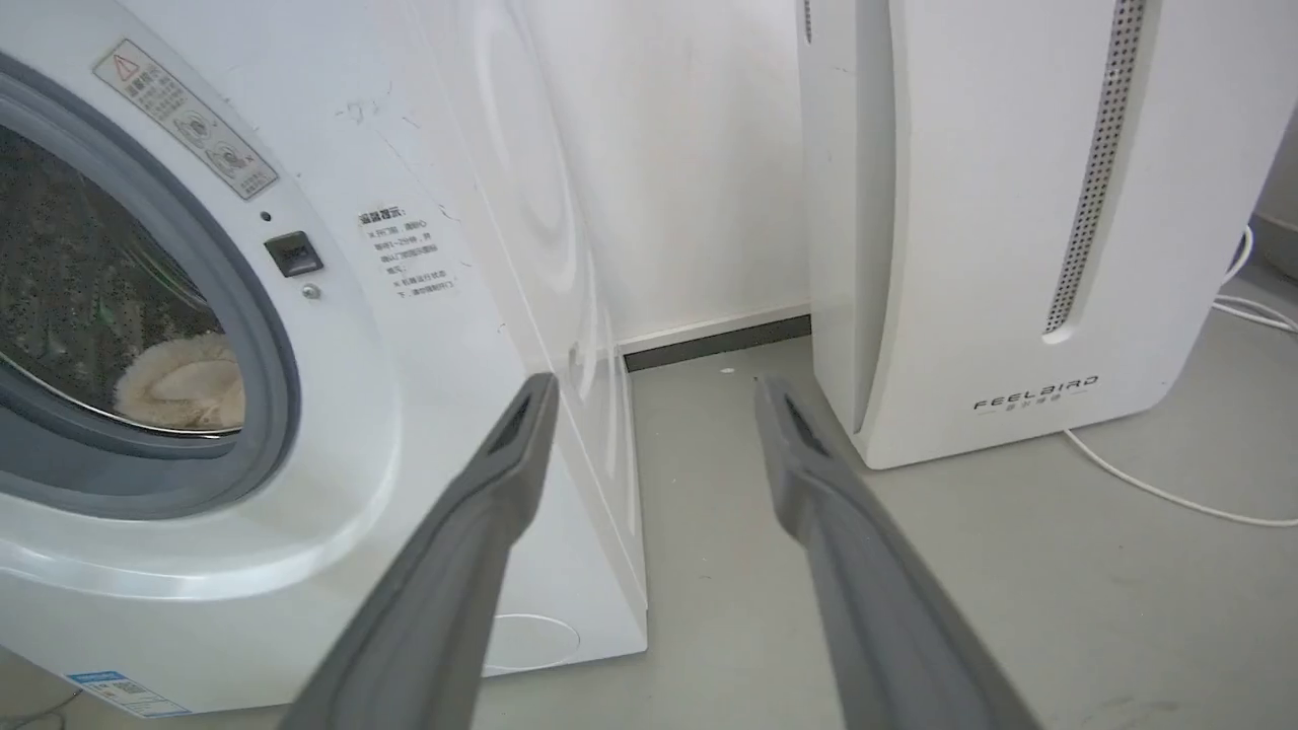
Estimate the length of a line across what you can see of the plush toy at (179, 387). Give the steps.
Real size ~ 8.2 cm
Opposite edges: (179, 340), (179, 428)
Size in pixels = 428 - 340 = 88 px
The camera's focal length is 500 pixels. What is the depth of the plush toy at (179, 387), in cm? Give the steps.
Depth = focal length * real size / size in pixels = 500 * 8.2 / 88 = 46.6 cm
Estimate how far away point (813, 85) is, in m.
0.491
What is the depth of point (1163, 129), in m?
0.377
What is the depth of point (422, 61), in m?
0.221
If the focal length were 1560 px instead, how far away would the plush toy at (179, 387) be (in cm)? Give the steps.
Depth = focal length * real size / size in pixels = 1560 * 8.2 / 88 = 145.4 cm
